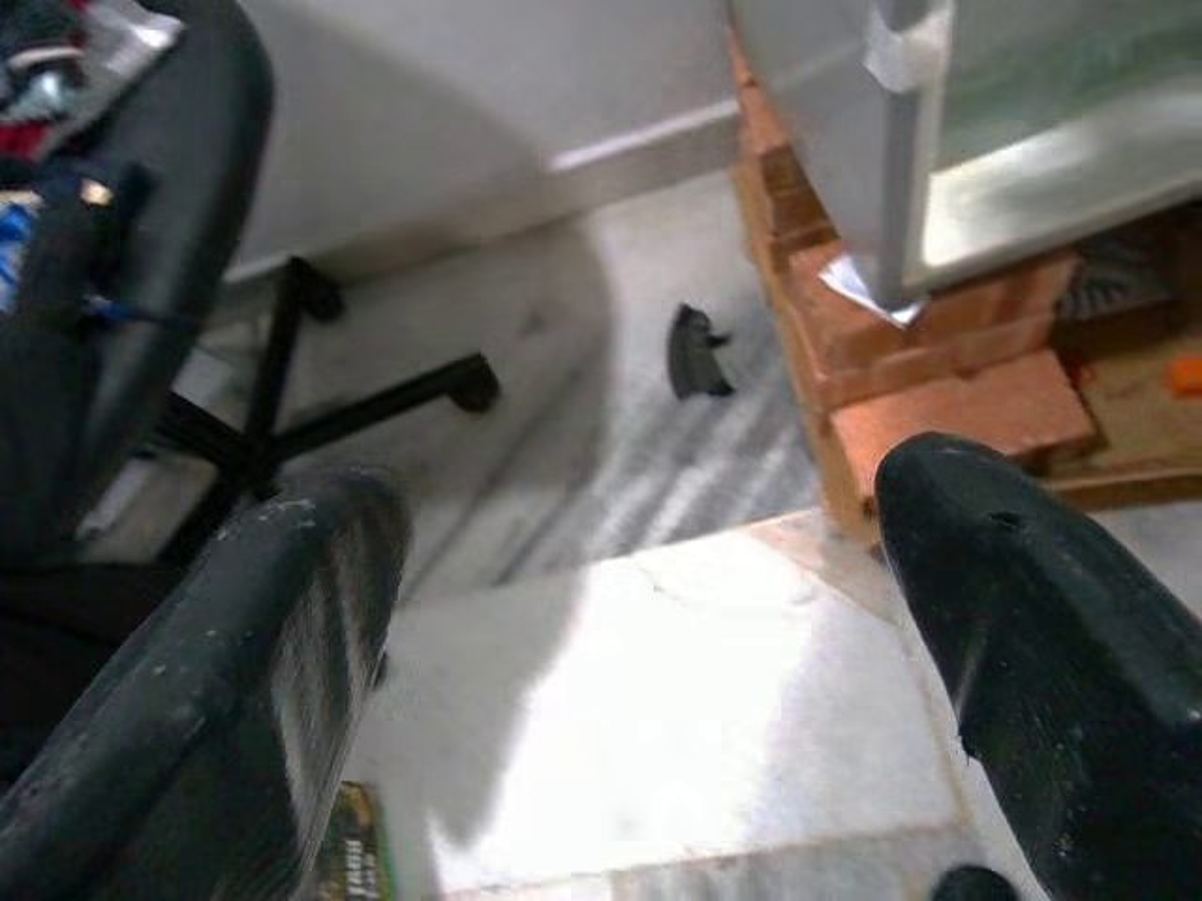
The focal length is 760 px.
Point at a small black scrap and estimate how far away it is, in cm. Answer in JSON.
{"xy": [699, 353], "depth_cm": 89.3}
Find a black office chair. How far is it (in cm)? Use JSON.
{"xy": [169, 299], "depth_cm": 46.9}
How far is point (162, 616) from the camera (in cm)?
6.3
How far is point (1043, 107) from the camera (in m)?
0.572
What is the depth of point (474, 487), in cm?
90.5
